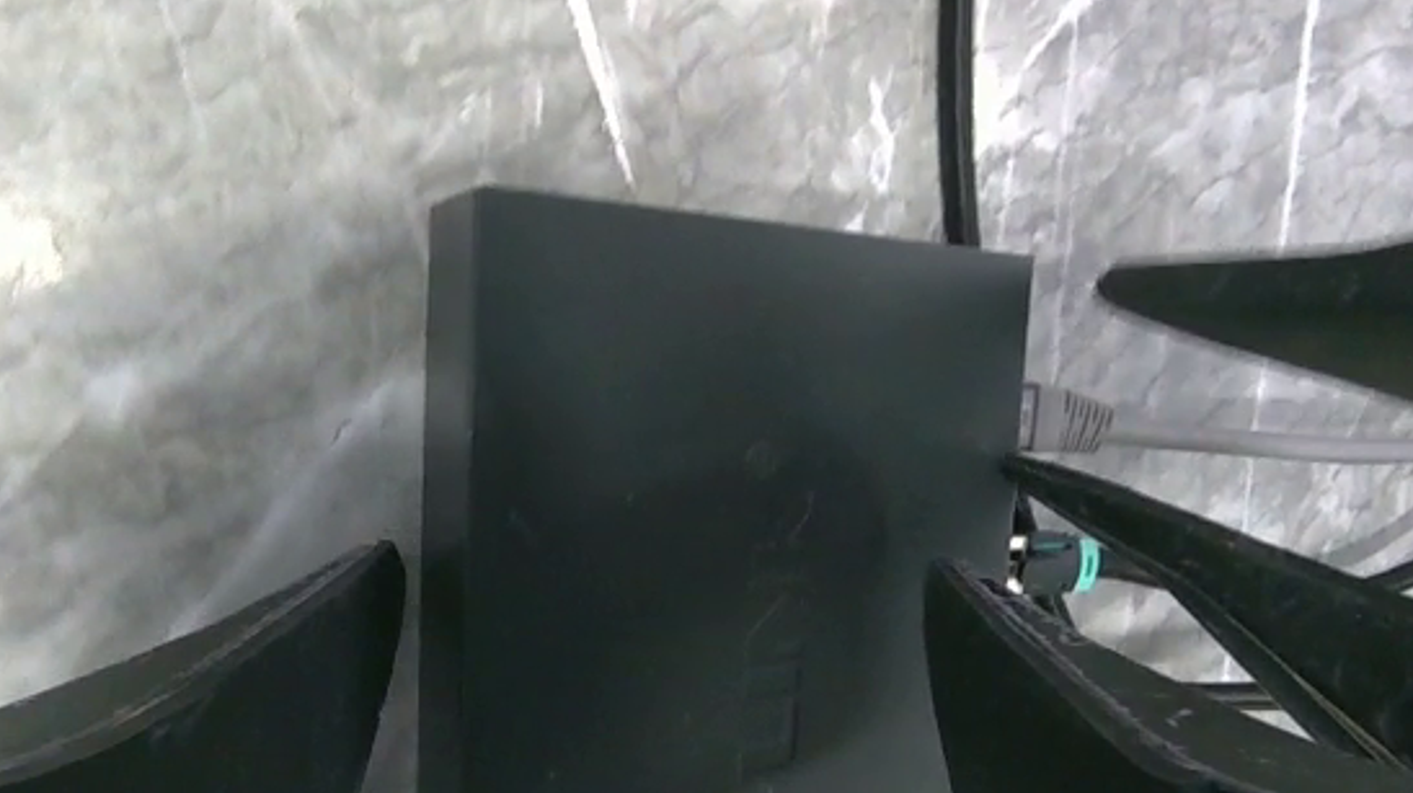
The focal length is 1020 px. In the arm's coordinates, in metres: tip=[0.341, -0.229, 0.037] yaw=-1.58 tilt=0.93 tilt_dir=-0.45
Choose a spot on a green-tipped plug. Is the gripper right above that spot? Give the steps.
Green-tipped plug: at (1057, 566)
Spot straight below the gripper: (659, 576)
Offset right in the image ≈ 0.091 m
Offset up in the image ≈ -0.007 m
Image right, in the arm's axes = (cos(yaw), sin(yaw)) = (cos(-1.58), sin(-1.58)) = (-0.009, -1.000)
Image up, in the arm's axes = (-sin(yaw), cos(yaw)) = (1.000, -0.009)
Move = offset right × image right + offset up × image up = 0.091 × (-0.009, -1.000) + (-0.007) × (1.000, -0.009) = (-0.008, -0.091) m
New position = tip + move = (0.341, -0.229) + (-0.008, -0.091) = (0.333, -0.320) m
Length of the move = √((-0.008)² + (-0.091)²) = 0.091 m
Lined up (within 0.02 m)? 0.091 ≥ 0.02, so no
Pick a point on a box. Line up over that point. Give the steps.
Box: at (703, 685)
Spot straight below the gripper: (659, 576)
Offset right in the image ≈ 0.007 m
Offset up in the image ≈ -0.017 m
Image right, in the arm's axes = (cos(yaw), sin(yaw)) = (cos(-1.58), sin(-1.58)) = (-0.009, -1.000)
Image up, in the arm's axes = (-sin(yaw), cos(yaw)) = (1.000, -0.009)
Move = offset right × image right + offset up × image up = 0.007 × (-0.009, -1.000) + (-0.017) × (1.000, -0.009) = (-0.017, -0.007) m
New position = tip + move = (0.341, -0.229) + (-0.017, -0.007) = (0.324, -0.236) m
Length of the move = √((-0.017)² + (-0.007)²) = 0.018 m
Lined up before moving (within 0.02 m)? 0.018 < 0.02, so yes
